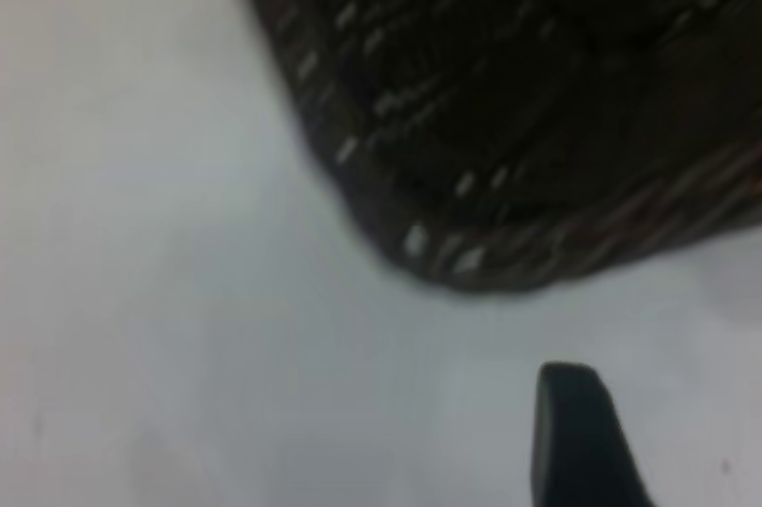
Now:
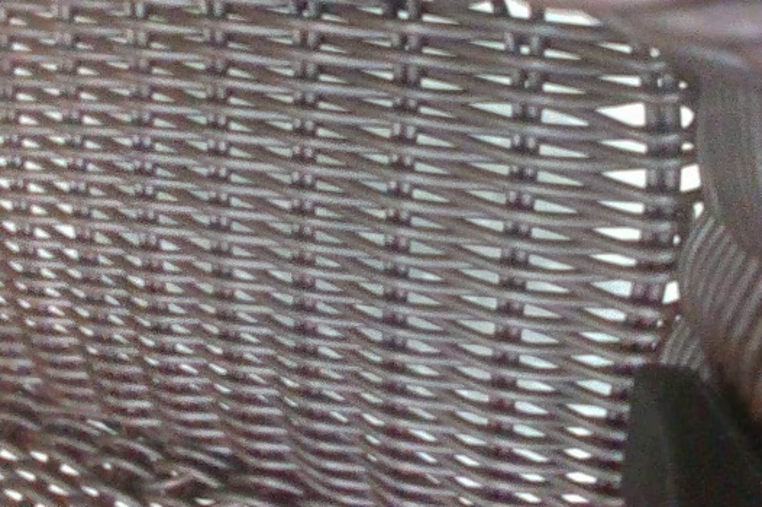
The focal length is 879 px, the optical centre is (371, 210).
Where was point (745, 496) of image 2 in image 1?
on the gripper
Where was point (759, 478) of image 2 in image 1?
on the gripper
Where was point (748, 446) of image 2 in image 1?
on the gripper
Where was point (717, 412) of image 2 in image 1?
on the gripper
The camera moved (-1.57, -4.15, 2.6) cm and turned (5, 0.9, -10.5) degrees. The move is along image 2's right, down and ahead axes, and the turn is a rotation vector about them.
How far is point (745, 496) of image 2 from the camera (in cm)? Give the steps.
Same point in image 1: it moves with the camera, so can't triangulate
Estimated depth ≈ 9.0 cm
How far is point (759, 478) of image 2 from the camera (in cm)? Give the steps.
Same point in image 1: it moves with the camera, so can't triangulate
Estimated depth ≈ 9.4 cm
